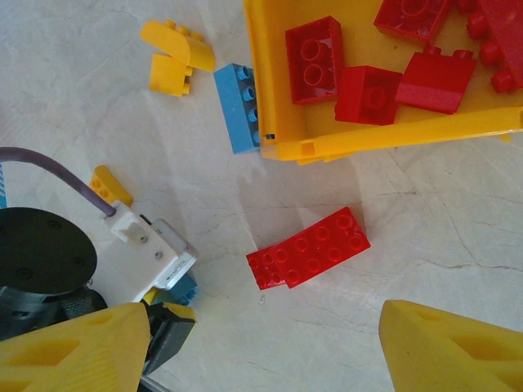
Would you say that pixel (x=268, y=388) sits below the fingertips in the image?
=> Yes.
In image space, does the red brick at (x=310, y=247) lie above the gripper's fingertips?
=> Yes.
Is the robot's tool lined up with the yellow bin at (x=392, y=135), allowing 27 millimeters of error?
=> No.
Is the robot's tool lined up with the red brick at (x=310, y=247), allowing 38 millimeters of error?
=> No.
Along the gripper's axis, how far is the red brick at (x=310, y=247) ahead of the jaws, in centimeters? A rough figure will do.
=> 12
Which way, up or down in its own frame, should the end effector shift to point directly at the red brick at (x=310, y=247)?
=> down
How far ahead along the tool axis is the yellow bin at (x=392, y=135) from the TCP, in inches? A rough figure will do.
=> 3
